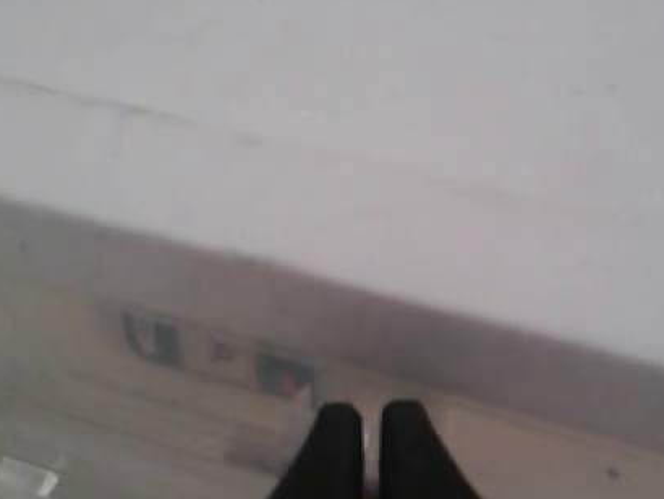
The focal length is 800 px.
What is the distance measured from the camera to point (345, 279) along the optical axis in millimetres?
102

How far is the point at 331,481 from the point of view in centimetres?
9.1

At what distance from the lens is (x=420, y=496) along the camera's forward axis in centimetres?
8.8

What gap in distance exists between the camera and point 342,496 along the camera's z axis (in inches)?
3.50
